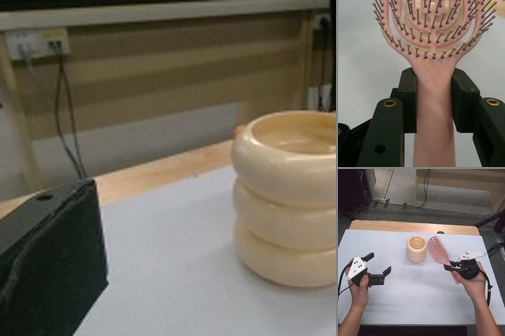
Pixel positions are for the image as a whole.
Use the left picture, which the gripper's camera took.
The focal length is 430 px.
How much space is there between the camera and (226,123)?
2.42 metres

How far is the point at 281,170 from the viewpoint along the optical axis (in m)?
0.25

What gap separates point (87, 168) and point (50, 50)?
0.75 m

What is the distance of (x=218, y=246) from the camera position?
13.40 inches

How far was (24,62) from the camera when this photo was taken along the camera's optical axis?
147.8cm

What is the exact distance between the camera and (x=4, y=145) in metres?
2.49

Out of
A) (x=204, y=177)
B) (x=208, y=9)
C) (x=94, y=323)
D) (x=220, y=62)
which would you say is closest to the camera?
(x=94, y=323)

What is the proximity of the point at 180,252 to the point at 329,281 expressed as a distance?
0.390 ft

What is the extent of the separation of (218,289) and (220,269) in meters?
0.02

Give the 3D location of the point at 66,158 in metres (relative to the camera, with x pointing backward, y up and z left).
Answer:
(-1.724, 0.031, 0.362)

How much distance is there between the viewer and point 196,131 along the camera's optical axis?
7.787 ft

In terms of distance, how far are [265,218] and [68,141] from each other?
4.676ft

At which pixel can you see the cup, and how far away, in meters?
[307, 196], 0.244 meters

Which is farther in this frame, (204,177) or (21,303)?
(204,177)

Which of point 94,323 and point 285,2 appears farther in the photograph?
point 285,2

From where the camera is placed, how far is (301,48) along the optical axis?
1.83m

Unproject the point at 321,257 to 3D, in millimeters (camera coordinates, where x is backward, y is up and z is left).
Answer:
(-266, -59, -100)

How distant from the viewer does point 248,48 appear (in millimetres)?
1752
